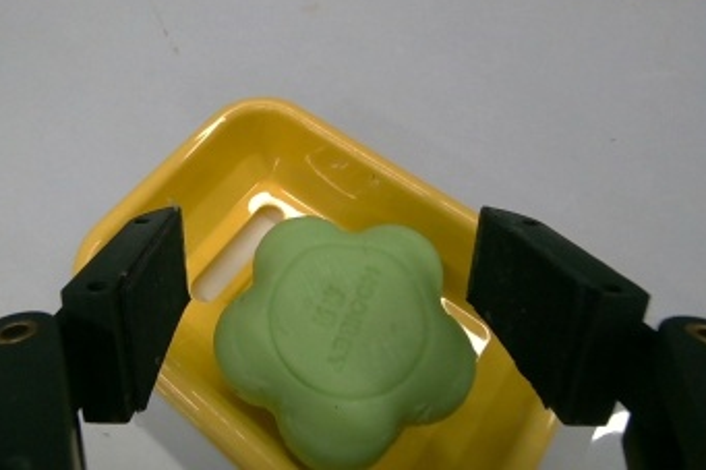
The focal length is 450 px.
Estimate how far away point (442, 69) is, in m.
0.206
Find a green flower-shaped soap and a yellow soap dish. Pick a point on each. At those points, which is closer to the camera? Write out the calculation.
Green flower-shaped soap: at (348, 336), depth ~ 10.5 cm
Yellow soap dish: at (286, 148), depth ~ 15.9 cm
Compare the depths: 10.5 < 15.9
Closer: green flower-shaped soap
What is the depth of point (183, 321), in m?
0.149
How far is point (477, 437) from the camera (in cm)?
12.5
